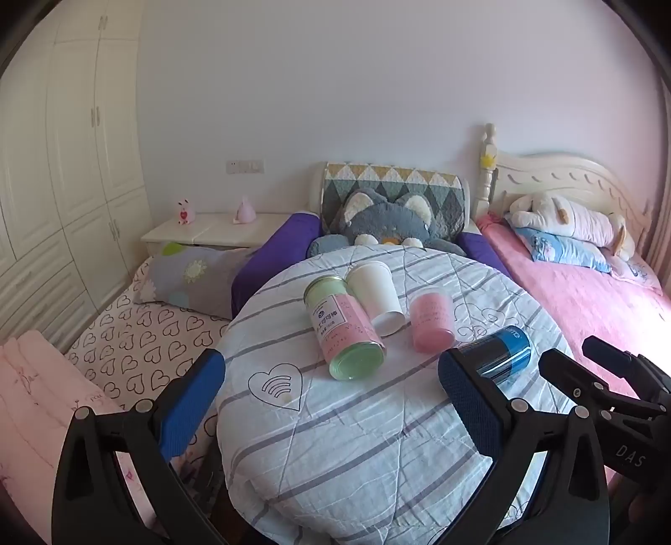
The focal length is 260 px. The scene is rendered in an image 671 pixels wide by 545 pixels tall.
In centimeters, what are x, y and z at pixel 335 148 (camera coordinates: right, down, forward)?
(2.9, -64.7, 119.8)

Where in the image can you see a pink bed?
(587, 302)

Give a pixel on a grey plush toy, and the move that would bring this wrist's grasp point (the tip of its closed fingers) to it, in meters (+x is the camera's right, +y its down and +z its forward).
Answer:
(386, 222), offset (0.225, -0.245, 0.860)

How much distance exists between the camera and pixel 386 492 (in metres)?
0.167

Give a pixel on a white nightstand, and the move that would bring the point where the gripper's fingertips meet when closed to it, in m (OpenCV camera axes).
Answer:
(209, 233), offset (-0.641, -0.264, 1.141)

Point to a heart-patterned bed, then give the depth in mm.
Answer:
(146, 335), 870 mm

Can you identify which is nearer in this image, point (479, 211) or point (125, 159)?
point (479, 211)

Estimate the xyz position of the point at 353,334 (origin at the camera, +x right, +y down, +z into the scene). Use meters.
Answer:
(0.025, 0.060, 0.262)

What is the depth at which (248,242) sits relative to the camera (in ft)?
3.816

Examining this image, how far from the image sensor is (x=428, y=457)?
19.3cm

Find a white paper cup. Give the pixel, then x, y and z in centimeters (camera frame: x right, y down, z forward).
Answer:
(375, 296), at (6.1, 2.6, 33.5)

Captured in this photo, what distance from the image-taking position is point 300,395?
0.261 metres

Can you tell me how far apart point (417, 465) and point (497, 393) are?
18.6 centimetres

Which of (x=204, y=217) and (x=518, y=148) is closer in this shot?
(x=518, y=148)

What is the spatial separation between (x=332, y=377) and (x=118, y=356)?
1004 mm

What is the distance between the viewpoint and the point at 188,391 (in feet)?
0.245

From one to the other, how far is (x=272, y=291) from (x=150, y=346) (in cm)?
77.3

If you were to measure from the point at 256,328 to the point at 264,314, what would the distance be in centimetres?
2.9

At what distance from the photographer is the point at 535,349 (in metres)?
0.291

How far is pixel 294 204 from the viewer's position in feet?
4.612

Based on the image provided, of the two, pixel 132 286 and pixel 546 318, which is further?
pixel 132 286

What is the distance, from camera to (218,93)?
3.657 ft

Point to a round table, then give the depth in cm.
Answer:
(356, 439), 21.7 cm
